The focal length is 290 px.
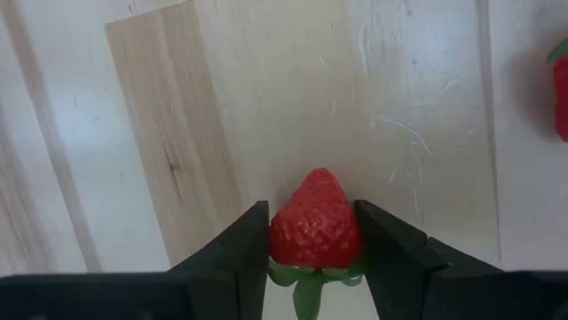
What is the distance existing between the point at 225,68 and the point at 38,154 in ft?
0.305

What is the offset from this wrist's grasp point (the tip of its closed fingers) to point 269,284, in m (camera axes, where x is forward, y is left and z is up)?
(0.013, 0.017, -0.033)

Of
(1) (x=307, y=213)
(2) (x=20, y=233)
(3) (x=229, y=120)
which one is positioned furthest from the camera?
(2) (x=20, y=233)

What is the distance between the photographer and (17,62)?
0.116m

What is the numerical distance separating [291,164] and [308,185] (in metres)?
0.013

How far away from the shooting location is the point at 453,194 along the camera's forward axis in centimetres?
10.3

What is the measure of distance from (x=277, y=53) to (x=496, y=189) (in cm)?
9.1

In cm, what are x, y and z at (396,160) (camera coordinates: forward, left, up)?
(10.4, -4.0, 0.0)

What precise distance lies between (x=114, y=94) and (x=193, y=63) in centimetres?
3.6

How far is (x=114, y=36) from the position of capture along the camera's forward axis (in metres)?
0.108

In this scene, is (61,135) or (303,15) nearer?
(303,15)

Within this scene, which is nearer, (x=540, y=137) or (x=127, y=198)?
(x=540, y=137)

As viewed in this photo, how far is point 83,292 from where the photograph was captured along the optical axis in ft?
0.115

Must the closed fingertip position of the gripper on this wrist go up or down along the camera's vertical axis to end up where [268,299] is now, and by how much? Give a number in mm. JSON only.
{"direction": "down", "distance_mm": 41}

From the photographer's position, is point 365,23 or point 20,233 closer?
point 365,23

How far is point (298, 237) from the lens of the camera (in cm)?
8.6

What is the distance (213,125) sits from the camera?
0.111 m

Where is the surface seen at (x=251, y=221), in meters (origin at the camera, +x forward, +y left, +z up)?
(0.085, 0.010, -0.018)

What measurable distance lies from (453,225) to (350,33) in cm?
7.9

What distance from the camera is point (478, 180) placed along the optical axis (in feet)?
0.332

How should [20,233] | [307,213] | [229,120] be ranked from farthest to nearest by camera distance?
[20,233] → [229,120] → [307,213]

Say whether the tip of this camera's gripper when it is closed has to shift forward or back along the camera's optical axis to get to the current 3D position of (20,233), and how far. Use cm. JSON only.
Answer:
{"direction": "forward", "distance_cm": 2.6}

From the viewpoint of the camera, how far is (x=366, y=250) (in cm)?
9.0

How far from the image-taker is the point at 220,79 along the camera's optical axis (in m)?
0.106

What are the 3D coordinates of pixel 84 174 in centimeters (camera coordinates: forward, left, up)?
(12.3, 8.6, -0.6)

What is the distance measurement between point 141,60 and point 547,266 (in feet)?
0.553

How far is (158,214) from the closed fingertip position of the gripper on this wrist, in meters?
0.066
